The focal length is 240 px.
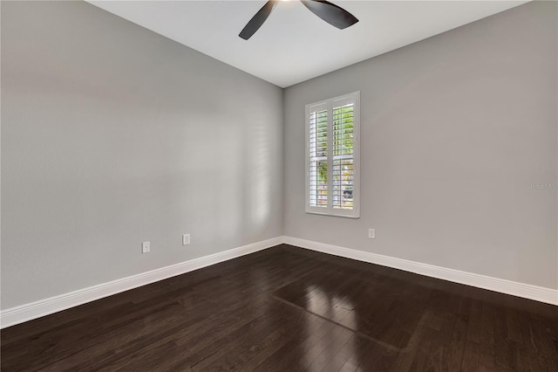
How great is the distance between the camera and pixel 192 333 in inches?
71.7

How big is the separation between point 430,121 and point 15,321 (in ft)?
14.2

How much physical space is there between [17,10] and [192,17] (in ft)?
4.41

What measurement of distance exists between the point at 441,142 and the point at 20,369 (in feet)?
13.0

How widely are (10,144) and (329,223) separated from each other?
11.6ft

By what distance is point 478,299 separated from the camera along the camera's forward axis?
2.29 meters

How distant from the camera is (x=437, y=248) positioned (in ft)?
9.23

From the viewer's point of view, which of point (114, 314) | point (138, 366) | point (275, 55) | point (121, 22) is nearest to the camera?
point (138, 366)

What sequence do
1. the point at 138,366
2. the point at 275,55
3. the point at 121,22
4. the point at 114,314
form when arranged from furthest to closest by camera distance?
the point at 275,55 > the point at 121,22 > the point at 114,314 > the point at 138,366

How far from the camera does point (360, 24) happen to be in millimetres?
2564

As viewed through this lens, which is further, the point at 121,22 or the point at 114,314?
the point at 121,22

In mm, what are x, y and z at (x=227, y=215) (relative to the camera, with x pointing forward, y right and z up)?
(3467, -735, -414)

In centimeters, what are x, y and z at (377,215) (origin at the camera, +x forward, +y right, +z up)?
(327, 131, -39)

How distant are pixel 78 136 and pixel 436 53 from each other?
150 inches

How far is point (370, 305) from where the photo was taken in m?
2.22

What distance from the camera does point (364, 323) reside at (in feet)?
6.33

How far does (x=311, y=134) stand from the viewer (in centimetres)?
396

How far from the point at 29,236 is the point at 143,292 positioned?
3.48 feet

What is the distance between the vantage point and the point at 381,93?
126 inches

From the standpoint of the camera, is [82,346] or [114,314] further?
[114,314]

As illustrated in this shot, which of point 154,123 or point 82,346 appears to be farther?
point 154,123

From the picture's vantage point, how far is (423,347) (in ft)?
5.42

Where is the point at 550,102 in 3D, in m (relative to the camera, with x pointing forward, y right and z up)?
(2.20, 2.44, 0.75)
